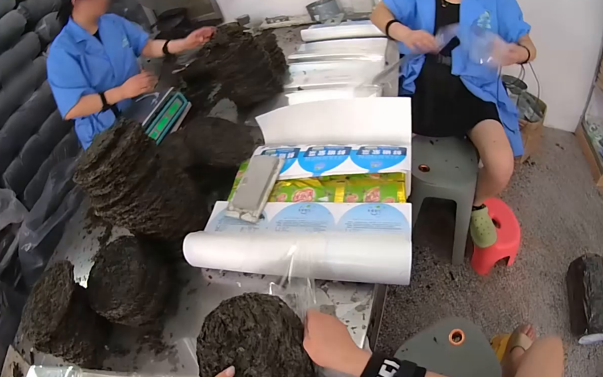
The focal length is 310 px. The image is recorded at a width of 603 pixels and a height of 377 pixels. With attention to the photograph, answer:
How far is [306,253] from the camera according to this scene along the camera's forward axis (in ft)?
1.834

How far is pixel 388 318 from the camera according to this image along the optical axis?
46.38 inches

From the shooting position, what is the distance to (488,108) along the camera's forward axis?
953 millimetres

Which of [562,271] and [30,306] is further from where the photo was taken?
[562,271]

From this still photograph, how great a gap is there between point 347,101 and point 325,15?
1023 mm

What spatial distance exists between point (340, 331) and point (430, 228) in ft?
4.065

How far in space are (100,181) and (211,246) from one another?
0.916 ft

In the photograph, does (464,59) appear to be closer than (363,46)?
Yes

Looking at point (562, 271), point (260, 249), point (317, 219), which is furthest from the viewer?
point (562, 271)

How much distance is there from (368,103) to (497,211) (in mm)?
849

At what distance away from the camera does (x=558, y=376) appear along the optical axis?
0.359 metres

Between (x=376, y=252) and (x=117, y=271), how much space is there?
55.3 centimetres

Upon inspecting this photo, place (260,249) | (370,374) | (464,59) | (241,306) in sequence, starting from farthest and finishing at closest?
(464,59) → (260,249) → (241,306) → (370,374)

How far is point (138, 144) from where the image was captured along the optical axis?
0.584 metres

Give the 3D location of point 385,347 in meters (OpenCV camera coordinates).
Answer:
(0.342, 0.622, 1.084)

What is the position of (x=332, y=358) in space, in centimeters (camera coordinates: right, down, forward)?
(4.6, 23.3, 38.1)

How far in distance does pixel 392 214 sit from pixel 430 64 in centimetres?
68.6

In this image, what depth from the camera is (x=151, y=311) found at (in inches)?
23.41

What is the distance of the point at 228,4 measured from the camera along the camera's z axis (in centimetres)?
172.5

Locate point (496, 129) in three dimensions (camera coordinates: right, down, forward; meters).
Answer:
(0.621, -0.205, 0.836)

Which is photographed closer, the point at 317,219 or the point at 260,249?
the point at 260,249

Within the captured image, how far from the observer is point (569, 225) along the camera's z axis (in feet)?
3.784

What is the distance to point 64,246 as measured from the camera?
0.903m
